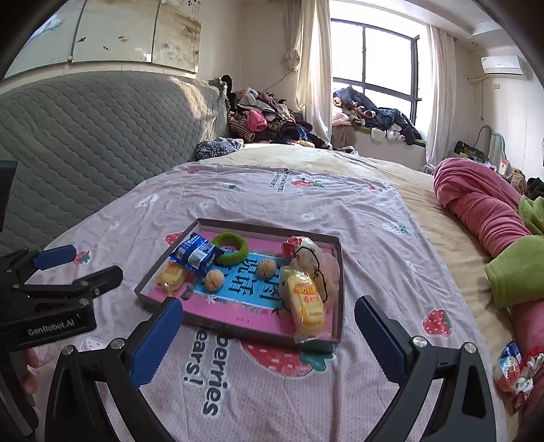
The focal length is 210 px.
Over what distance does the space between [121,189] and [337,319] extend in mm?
866

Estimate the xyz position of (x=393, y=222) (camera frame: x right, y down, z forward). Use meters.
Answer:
(0.337, -0.042, 0.497)

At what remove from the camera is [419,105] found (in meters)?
2.130

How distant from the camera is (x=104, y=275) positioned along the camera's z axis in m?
0.124

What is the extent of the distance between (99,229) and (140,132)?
1.839 ft

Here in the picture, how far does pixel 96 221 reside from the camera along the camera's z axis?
1.459ft

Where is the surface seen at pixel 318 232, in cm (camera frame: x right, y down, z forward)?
(10.4, -1.2, 44.1)

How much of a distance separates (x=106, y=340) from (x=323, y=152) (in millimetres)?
1457

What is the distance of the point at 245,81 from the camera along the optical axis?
6.723 feet

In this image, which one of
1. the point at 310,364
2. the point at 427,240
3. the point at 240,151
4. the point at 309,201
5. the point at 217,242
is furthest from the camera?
the point at 240,151

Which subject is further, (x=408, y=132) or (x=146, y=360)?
(x=408, y=132)

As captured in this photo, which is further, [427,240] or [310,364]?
[427,240]

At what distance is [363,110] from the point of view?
7.172ft

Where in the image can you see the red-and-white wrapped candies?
[513, 370]

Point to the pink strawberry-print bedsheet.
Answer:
(340, 210)

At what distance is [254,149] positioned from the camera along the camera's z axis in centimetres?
131.2

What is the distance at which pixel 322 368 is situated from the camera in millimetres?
210

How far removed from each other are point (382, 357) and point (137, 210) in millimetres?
638

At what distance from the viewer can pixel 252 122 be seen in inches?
60.43
